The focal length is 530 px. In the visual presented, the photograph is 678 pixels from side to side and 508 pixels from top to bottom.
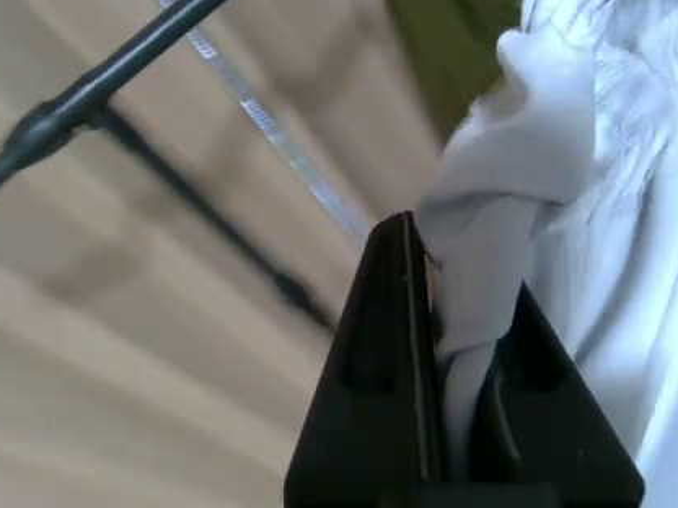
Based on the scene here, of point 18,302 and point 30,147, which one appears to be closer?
point 30,147

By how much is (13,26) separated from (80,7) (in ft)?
0.219

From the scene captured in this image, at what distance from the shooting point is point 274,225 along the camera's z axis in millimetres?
781

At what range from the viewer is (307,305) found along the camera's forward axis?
61.5 centimetres

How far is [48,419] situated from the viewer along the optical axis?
81.8 cm

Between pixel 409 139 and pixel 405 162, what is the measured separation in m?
0.037

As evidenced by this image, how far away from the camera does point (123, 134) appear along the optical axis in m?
0.450

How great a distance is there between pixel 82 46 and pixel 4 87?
89mm

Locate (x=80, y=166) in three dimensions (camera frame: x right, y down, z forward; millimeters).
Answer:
(-298, -102, 641)

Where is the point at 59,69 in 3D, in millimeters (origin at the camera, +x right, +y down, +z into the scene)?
(-299, -200, 595)

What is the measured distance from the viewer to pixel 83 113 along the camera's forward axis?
0.433 metres

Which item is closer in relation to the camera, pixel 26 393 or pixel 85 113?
pixel 85 113

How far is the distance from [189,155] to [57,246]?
0.198m

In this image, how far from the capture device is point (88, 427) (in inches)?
33.73

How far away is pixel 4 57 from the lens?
1.866ft

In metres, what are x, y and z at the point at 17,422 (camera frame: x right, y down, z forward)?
(-0.460, 0.243, 0.798)

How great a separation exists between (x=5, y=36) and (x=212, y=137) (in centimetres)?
22.6

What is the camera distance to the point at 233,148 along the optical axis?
0.697 m

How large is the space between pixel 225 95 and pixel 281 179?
0.138m

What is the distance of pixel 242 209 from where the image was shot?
0.750 metres

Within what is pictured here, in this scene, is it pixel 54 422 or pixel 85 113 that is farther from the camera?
pixel 54 422
